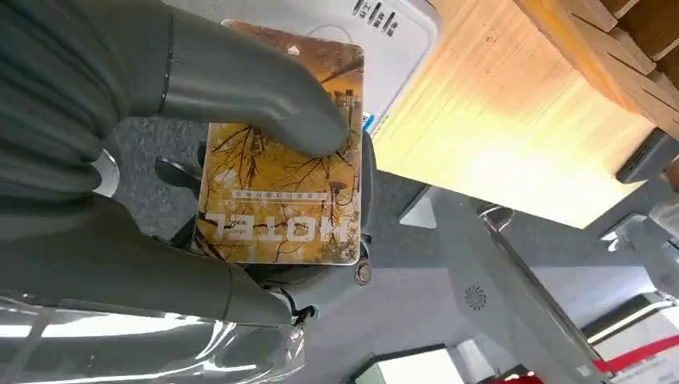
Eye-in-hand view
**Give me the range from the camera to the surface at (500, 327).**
124.1 cm.

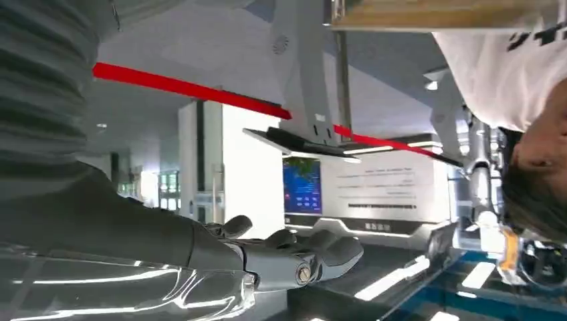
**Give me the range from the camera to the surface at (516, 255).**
147.8 cm.

